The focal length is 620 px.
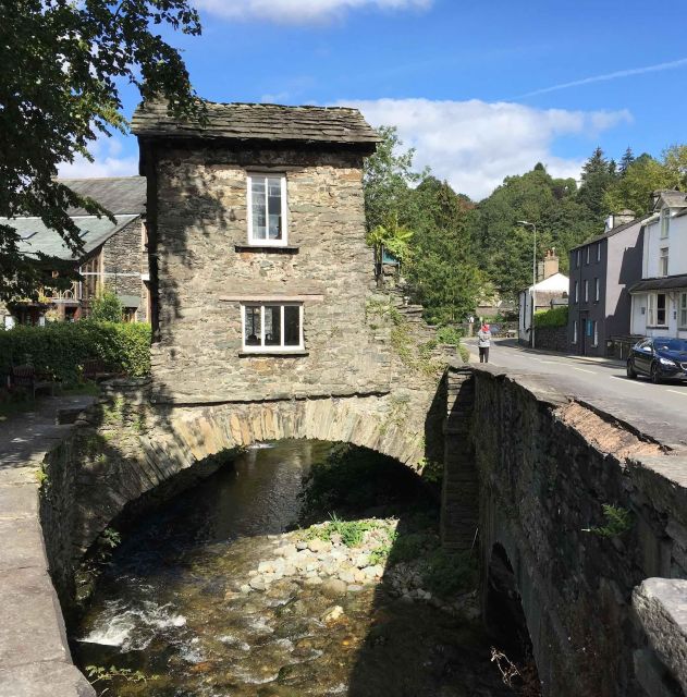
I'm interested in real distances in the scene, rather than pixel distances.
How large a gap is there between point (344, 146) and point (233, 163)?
2387 mm

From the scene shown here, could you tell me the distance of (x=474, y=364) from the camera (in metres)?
13.1

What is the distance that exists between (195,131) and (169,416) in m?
5.88

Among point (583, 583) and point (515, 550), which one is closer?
point (583, 583)

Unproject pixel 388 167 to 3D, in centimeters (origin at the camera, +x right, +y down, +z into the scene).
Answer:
(246, -998, 3394)

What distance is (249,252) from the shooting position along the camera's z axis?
1311 cm

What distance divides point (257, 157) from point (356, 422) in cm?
605

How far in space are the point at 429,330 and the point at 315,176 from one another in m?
4.19

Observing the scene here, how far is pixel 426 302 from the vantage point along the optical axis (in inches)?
1380

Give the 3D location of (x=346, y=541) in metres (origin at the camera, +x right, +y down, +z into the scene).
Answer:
(0.08, 4.63, 14.78)

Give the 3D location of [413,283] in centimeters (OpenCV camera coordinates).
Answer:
(397, -369, 3509)

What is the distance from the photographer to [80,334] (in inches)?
835

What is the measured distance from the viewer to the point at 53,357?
19828mm

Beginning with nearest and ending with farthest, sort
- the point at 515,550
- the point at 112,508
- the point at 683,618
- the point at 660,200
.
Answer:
the point at 683,618 < the point at 515,550 < the point at 112,508 < the point at 660,200

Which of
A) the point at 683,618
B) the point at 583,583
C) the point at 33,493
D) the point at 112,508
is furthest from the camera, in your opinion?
the point at 112,508

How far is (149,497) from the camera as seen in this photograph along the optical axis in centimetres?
1784

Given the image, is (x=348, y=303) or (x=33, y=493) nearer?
(x=33, y=493)

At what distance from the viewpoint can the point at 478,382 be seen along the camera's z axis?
1223 cm

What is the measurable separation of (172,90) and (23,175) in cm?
344

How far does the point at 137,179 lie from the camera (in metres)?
39.2

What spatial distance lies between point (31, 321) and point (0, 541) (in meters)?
26.0

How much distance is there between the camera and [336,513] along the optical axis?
1670cm

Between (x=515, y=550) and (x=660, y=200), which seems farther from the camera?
(x=660, y=200)
